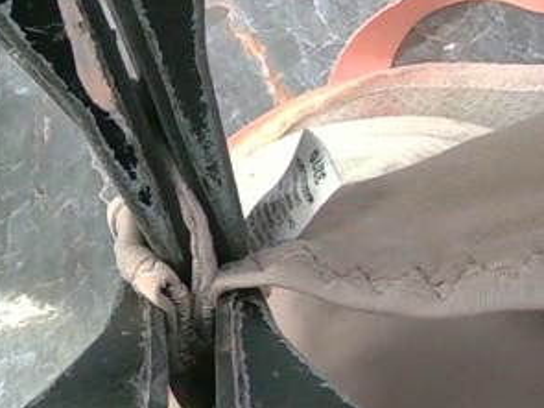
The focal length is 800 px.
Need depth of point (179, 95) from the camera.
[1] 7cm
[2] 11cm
2
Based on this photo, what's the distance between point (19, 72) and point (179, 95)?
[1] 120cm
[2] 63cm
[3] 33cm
3
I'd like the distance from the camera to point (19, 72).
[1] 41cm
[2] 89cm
1
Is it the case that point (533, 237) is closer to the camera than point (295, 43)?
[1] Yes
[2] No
1
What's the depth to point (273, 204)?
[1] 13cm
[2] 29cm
1
